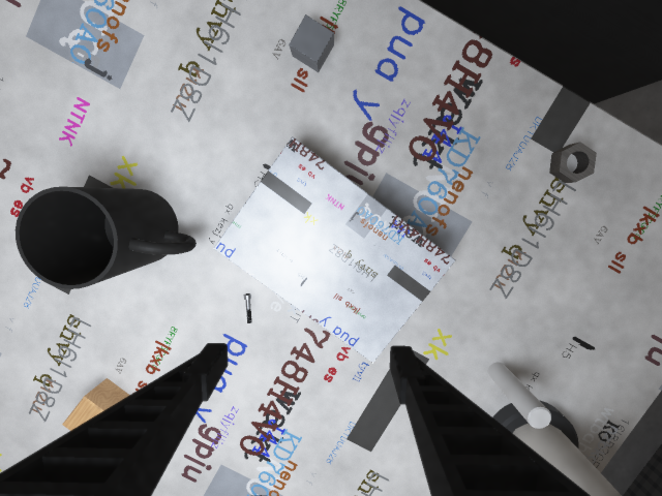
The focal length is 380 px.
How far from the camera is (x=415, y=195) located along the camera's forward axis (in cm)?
37.3

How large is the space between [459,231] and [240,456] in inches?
13.38

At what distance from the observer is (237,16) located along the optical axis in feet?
1.158

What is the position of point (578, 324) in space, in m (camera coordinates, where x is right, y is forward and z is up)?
(0.257, 0.389, -0.080)

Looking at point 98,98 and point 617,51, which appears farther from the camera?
point 617,51

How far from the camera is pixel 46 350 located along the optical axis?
1.321ft

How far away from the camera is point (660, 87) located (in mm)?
1094

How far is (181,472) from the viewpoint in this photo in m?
0.420

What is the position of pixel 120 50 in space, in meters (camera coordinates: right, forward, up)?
(-0.201, 0.359, 0.189)

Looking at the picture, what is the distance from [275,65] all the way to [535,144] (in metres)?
0.262

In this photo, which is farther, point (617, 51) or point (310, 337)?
point (617, 51)

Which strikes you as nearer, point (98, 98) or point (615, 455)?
point (98, 98)

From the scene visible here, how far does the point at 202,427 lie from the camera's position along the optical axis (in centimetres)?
41.2

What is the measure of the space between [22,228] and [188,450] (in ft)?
0.933

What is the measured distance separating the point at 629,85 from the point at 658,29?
0.567 ft

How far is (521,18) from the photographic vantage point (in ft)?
2.353

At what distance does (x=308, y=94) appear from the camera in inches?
14.24

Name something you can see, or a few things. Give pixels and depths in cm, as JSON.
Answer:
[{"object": "mug", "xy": [84, 234], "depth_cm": 34.8}, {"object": "box", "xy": [333, 251], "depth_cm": 32.8}, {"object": "cylinder", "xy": [519, 396], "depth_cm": 33.3}, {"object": "nut", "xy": [582, 162], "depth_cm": 35.8}, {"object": "bolt", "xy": [248, 307], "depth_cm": 38.6}, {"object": "block", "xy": [311, 43], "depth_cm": 32.8}]
